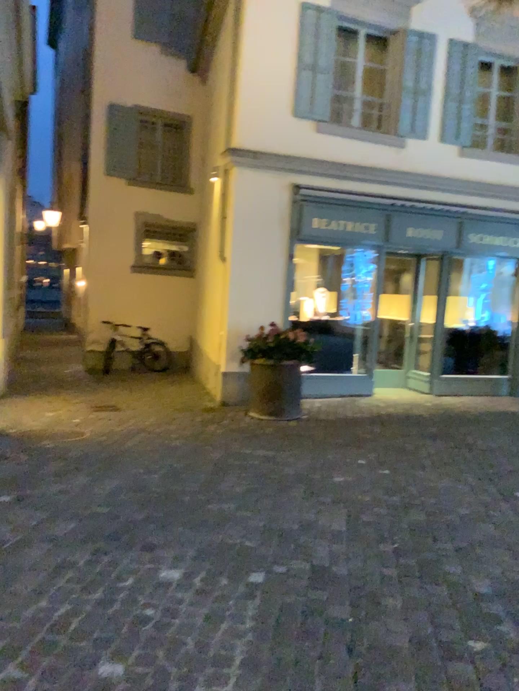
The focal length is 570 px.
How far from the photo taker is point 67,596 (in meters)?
2.34

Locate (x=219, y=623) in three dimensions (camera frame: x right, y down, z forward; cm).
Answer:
(-15, 111, 221)

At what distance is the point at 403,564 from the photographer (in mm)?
2852

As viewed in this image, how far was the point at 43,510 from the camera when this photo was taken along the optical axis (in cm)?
327

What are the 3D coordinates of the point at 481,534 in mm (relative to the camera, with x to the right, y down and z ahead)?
(1291, 1141, 3309)

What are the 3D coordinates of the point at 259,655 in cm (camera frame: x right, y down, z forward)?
(0, 113, 202)

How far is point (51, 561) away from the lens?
265cm

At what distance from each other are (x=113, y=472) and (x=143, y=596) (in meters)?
1.76

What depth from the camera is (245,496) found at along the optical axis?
3742 millimetres

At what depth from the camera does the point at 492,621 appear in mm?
2355

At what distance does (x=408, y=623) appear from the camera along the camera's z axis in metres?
2.30

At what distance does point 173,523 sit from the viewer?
126 inches

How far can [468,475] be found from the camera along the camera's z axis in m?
4.51

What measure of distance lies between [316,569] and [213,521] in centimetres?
77
